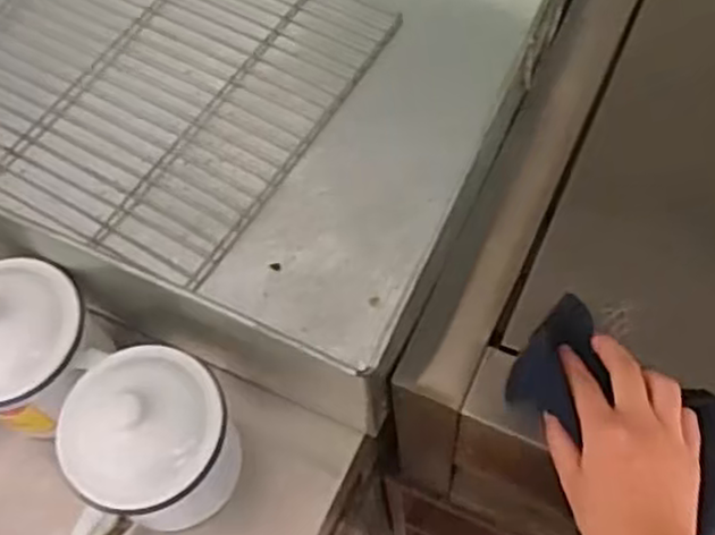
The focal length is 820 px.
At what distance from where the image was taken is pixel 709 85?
2.215ft

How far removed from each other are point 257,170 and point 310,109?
0.080 metres

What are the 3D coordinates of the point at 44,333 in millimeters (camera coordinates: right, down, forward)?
(-212, 44, 569)

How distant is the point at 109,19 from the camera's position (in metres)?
0.842

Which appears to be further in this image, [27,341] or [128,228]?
[128,228]

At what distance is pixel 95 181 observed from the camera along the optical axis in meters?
0.754

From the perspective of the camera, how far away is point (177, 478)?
21.06 inches

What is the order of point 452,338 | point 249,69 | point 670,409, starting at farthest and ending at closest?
point 249,69
point 452,338
point 670,409

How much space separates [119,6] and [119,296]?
348 mm

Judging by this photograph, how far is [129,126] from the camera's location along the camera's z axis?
78.1 cm

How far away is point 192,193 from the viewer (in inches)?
29.27

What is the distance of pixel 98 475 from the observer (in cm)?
52.4

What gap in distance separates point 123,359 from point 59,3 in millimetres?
489

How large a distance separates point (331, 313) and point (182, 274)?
0.132 metres

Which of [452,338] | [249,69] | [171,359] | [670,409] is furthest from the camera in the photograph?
[249,69]

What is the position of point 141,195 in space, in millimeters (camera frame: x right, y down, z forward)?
(-195, -66, 746)

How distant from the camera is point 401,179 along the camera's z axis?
71.8 centimetres

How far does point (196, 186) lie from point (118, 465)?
295mm

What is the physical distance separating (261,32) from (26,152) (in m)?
0.253

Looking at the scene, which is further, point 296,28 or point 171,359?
point 296,28

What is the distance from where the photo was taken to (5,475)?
656 mm

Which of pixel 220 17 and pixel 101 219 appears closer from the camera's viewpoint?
pixel 101 219

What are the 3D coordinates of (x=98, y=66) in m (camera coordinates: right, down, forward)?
(-0.261, -0.203, 0.821)
